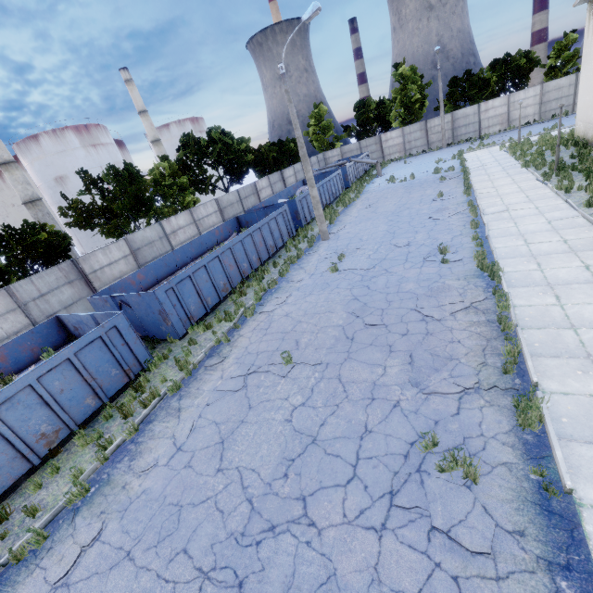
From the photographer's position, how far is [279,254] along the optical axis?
59.7 feet

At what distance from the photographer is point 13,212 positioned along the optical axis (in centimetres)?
7431

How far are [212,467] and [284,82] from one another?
16.3 m

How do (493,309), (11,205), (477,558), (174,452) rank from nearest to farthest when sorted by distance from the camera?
(477,558), (174,452), (493,309), (11,205)

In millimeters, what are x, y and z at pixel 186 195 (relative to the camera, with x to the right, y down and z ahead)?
(-9738, -8916, 26297)

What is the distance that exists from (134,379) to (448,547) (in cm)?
969

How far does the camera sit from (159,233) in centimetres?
1912

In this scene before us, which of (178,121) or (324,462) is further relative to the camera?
(178,121)

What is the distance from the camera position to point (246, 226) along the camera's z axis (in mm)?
20047

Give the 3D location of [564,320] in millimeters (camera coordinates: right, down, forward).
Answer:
(6255, 551, 6914)

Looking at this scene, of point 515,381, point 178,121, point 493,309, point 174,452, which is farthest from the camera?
point 178,121

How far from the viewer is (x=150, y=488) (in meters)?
6.18

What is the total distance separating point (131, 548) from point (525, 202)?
1844cm

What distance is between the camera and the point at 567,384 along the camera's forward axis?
553cm

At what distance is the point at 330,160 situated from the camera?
44.9m

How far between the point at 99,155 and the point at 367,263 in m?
49.8

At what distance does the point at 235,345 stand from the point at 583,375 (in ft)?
29.0

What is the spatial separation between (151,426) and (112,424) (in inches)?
58.3

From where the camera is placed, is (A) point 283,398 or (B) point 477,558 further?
(A) point 283,398

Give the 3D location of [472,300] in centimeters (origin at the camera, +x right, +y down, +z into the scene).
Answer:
(506, 12, 854)

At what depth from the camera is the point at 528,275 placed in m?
8.84

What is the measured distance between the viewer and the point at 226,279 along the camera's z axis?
46.3 ft
